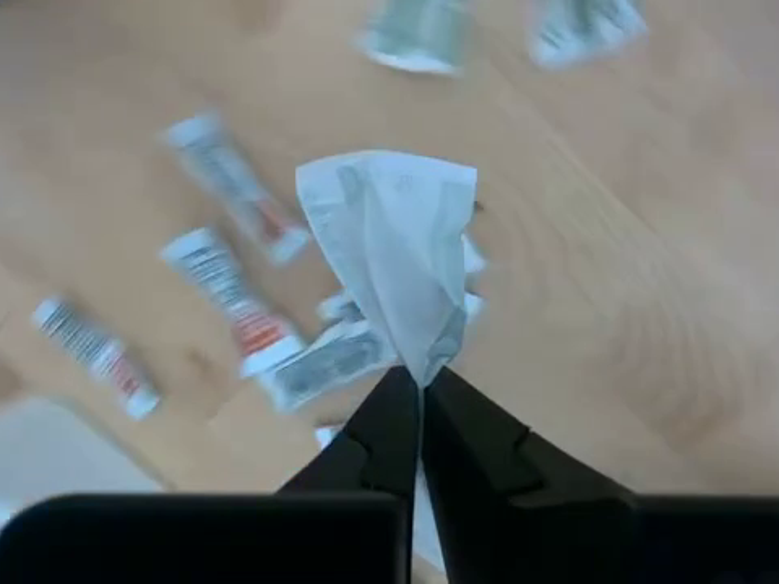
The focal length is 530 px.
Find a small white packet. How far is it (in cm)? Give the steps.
Position in the image: (589, 26)
Edges: (531, 34), (640, 34)
Span in the image = 640 - 531 = 109 px
True span ≈ 3.1 cm
Distance = focal length × true span / span in the image = 530 × 3.1 / 109 = 15.1 cm
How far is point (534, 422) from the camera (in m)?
0.203
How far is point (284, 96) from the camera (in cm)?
17.8
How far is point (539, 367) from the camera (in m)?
0.195
